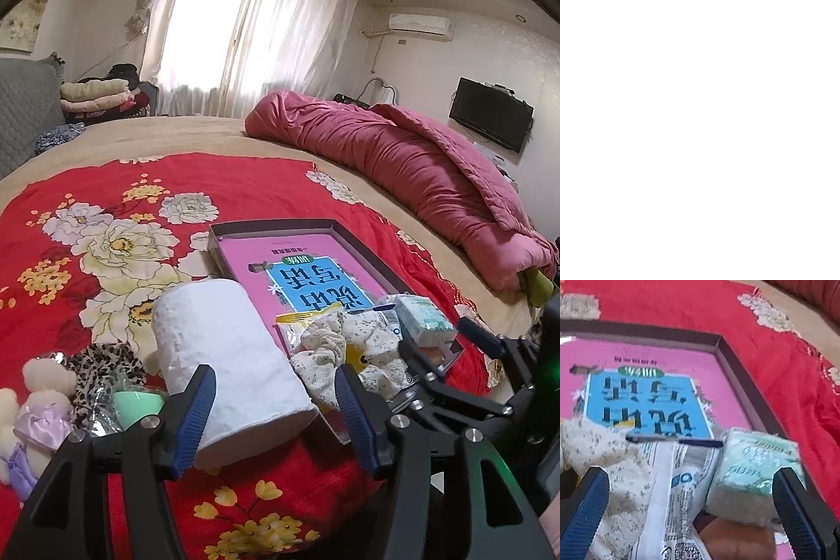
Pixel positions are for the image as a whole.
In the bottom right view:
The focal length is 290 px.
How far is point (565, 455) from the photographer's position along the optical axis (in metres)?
0.15

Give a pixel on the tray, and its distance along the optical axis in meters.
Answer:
(740,379), 0.323 meters

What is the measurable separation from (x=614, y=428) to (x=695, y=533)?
0.12m

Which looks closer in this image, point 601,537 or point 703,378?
point 601,537

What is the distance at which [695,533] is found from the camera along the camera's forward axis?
0.505ft

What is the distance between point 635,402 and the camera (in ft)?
0.89

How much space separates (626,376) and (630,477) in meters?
0.17

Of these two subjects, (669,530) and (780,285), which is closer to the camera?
(669,530)

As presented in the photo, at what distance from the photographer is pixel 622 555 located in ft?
0.42

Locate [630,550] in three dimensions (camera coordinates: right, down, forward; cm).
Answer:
(-3.5, 6.9, 13.9)

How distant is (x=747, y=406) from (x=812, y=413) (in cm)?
10.0

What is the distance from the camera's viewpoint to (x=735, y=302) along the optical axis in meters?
0.61

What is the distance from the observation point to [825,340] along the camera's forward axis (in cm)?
59.7

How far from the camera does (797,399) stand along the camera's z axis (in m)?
0.33

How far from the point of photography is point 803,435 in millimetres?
289

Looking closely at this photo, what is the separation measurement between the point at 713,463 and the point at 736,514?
0.05 meters

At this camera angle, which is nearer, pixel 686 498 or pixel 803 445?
pixel 686 498

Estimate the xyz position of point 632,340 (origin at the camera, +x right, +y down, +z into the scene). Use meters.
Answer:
(-0.085, -0.098, 0.347)
